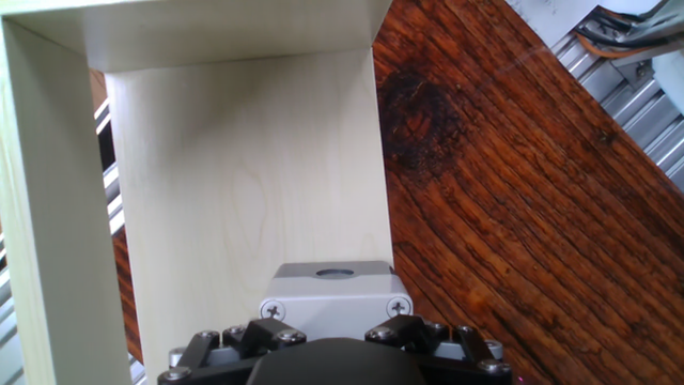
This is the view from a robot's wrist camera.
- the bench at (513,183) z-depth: 585 millimetres
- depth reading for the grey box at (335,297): 235 millimetres
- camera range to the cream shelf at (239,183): 307 millimetres
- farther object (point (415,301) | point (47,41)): point (415,301)
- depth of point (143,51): 257 millimetres
